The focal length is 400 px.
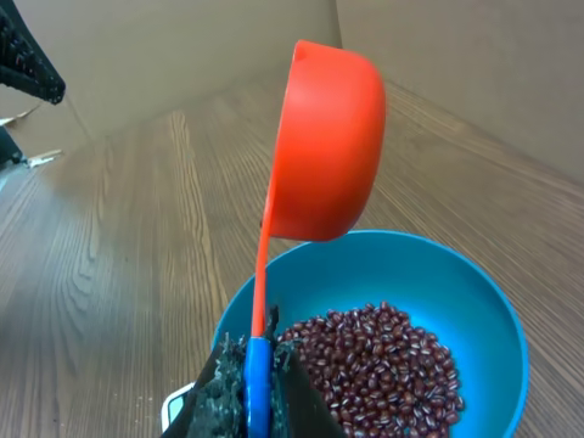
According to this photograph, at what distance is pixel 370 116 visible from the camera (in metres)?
0.103

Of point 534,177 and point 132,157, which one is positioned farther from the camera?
point 132,157

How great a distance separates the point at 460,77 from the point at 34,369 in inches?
23.96

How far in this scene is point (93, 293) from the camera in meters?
0.463

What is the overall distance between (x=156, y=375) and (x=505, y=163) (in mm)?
435

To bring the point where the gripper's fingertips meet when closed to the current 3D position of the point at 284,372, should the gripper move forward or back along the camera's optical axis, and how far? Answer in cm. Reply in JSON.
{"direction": "back", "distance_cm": 2.0}

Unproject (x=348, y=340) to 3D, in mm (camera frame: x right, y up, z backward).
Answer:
(39, -84, -278)

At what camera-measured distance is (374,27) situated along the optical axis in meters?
0.686

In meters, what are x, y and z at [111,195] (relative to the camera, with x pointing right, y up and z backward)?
(-0.307, 0.040, -0.651)

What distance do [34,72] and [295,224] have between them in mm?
190

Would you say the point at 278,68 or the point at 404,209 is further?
the point at 278,68

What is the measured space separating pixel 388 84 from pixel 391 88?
0.79 inches

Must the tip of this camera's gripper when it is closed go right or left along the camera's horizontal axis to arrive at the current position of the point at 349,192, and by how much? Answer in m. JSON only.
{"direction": "right", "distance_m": 0.021}

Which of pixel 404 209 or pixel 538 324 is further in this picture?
pixel 404 209

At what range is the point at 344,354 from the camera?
0.880 ft

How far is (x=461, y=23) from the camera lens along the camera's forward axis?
478mm

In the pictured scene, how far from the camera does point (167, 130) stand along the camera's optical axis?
81.6cm

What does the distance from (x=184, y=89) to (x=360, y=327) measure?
30.66 inches

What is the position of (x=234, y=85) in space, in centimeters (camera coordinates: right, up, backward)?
(-13.6, 31.2, -91.8)

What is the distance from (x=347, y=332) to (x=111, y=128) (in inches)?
32.33

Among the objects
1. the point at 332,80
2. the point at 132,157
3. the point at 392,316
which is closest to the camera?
the point at 332,80

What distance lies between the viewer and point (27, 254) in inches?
22.55

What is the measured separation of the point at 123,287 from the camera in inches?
18.07

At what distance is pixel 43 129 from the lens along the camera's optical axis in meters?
0.851

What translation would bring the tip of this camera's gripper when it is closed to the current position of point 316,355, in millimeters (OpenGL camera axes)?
(23, -59, -176)

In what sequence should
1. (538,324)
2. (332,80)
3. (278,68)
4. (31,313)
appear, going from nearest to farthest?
(332,80) → (538,324) → (31,313) → (278,68)

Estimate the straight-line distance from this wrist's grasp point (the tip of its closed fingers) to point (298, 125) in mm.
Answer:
59
